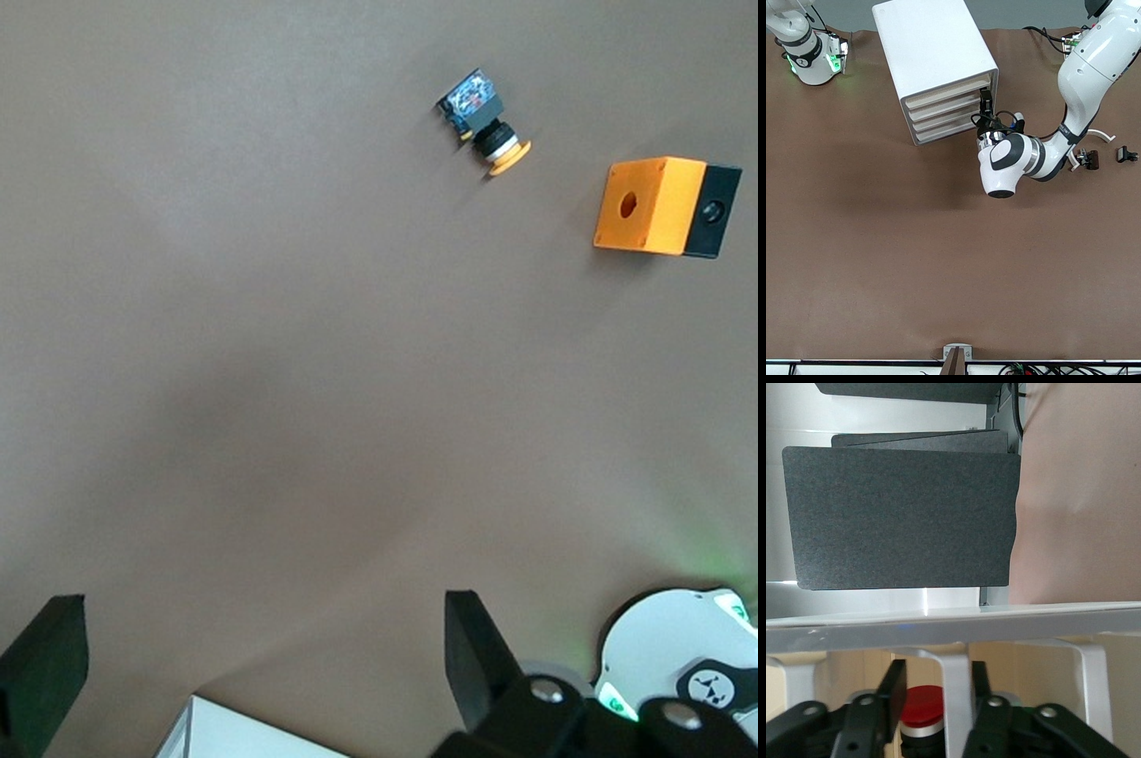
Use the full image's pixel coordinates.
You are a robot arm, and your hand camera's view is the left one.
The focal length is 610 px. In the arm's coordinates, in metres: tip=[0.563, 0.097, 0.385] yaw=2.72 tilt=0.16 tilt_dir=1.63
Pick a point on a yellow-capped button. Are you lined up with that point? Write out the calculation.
Yellow-capped button: pixel (483, 124)
Spot straight below the gripper: (254, 337)
Gap right in the image: about 0.188 m
Gap up in the image: about 0.173 m
Image right, in the arm's axes = (cos(yaw), sin(yaw)) = (cos(2.72), sin(2.72)) = (-0.912, 0.409)
Image up, in the arm's axes = (-sin(yaw), cos(yaw)) = (-0.409, -0.912)
Move = gap right * image right + gap up * image up = 0.188 * (-0.912, 0.409) + 0.173 * (-0.409, -0.912) = (-0.242, -0.081) m
New position = tip + move = (0.563, 0.097) + (-0.242, -0.081) = (0.321, 0.016) m
Length of the move = sqrt((-0.242)^2 + (-0.081)^2) = 0.255 m
Lined up (within 0.02 m)? 0.255 >= 0.02, so no
